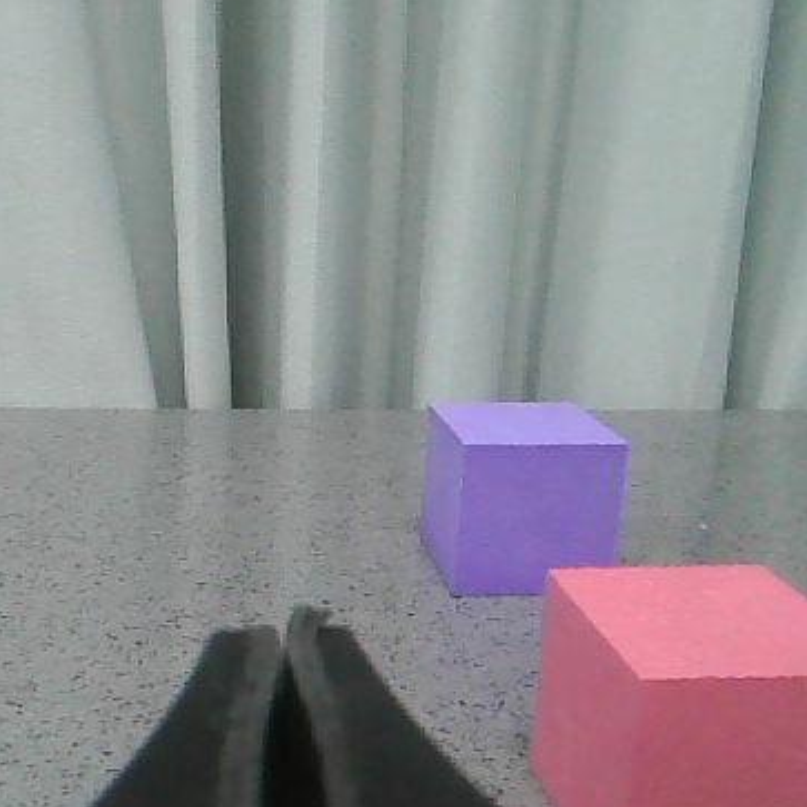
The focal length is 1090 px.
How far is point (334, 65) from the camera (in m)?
0.613
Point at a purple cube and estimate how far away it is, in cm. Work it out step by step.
Location: (523, 492)
Endpoints: (423, 499), (623, 499)
Size in the image = 623 - 423 = 200 px
Real size ~ 8.0 cm
Depth = focal length * real size / size in the image = 1090 * 8.0 / 200 = 43.6 cm
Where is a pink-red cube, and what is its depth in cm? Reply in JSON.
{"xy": [708, 728], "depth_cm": 23.6}
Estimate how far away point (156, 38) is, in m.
0.619
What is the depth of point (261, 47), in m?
0.629
